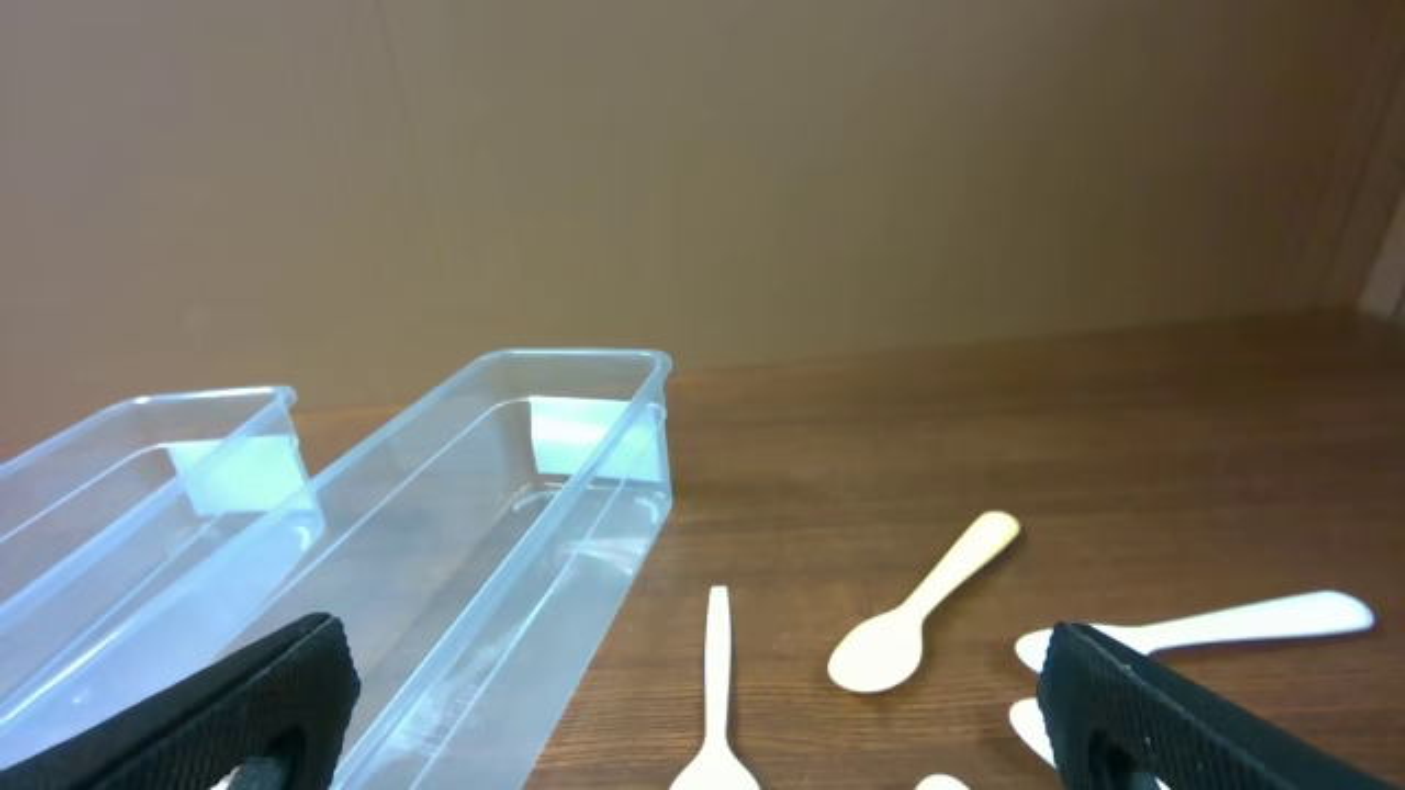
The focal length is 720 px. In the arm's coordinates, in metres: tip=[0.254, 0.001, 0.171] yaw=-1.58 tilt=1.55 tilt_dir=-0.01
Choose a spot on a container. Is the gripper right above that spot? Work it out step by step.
Container: pixel (172, 492)
Spot straight below the gripper: below the image
Error right in the image ≈ -0.277 m
Error up in the image ≈ 0.227 m
Image right, in the arm's axes = (cos(yaw), sin(yaw)) = (cos(-1.58), sin(-1.58)) = (-0.009, -1.000)
Image up, in the arm's axes = (-sin(yaw), cos(yaw)) = (1.000, -0.009)
Move = error right × image right + error up × image up = -0.277 × (-0.009, -1.000) + 0.227 × (1.000, -0.009) = (0.229, 0.275) m
Goal = tip + move = (0.254, 0.001) + (0.229, 0.275) = (0.483, 0.276) m
Distance to move = √(0.229² + 0.275²) = 0.358 m
Lined up (within 0.02 m)? 0.358 ≥ 0.02, so no
